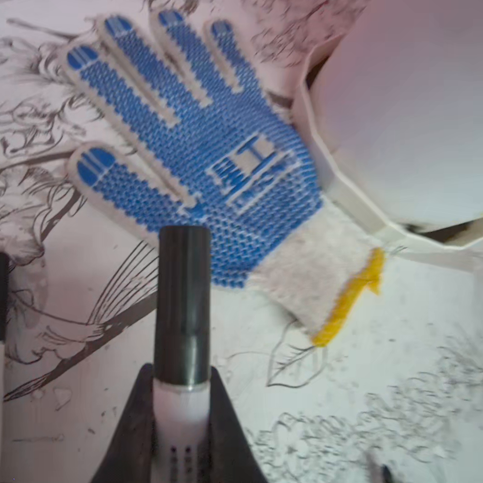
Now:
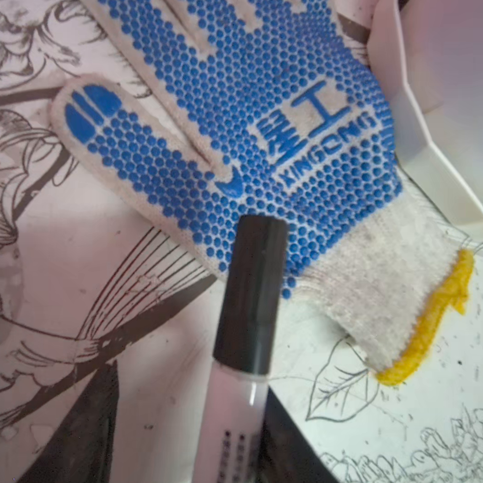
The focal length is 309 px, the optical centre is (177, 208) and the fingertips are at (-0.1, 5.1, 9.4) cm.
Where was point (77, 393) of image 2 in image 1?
[88, 364]
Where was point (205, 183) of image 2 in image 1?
[176, 208]
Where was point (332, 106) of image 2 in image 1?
[264, 152]
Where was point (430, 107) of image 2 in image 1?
[333, 149]
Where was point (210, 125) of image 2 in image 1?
[178, 170]
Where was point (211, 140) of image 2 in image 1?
[179, 179]
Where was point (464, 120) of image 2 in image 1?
[363, 157]
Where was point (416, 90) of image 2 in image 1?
[325, 138]
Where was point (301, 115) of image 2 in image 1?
[244, 159]
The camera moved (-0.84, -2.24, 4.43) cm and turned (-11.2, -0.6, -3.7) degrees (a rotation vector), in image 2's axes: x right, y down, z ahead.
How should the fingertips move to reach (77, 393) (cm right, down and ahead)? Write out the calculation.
Same point in image 1: (88, 364)
Lens distortion: small
Corrected for the turn = (88, 364) rotated by (11.2, 0.6, 3.7) degrees = (90, 289)
Shift in y = 289 - 393 = -104 px
Pixels from centre = 289 - 208 = 81 px
Depth = (focal length * move down - pixels from centre * move ahead) / shift = (309 * (-2.24) - 81 * 4.43) / (-104) = (-692.16 - 358.83) / (-104) = -1050.99 / (-104) = 10.1 cm
Right of the camera ≈ -3.3 cm
Down from the camera ≈ 5.7 cm
From the fingertips = (right, down, depth) - fingertips = (-3.3, 5.7, 10.1) - (-0.1, 5.1, 9.4) = (-3.2, 0.6, 0.7) cm
Between the fingers? maybe
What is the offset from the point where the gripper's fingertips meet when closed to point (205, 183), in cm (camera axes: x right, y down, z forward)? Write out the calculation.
Same point in image 1: (176, 208)
Lens distortion: small
Corrected for the turn = (176, 208) rotated by (11.2, 0.6, 3.7) degrees = (181, 147)
Shift in y = 147 - 183 = -36 px
Pixels from centre = 147 - 208 = -61 px
Depth = (focal length * move down - pixels from centre * move ahead) / shift = (309 * (-2.24) - (-61) * 4.43) / (-36) = (-692.16 - (-270.23)) / (-36) = -421.93 / (-36) = 11.7 cm
Right of the camera = (x - centre x) * depth / focal length = (205 - 177) * 11.7 / 309 = 1.1 cm
Down from the camera = (y - centre y) * depth / focal length = (183 - 208) * 11.7 / 309 = -0.9 cm
From the fingertips = (right, down, depth) - fingertips = (1.1, -0.9, 11.7) - (-0.1, 5.1, 9.4) = (1.2, -6.0, 2.3) cm
Between the fingers? no
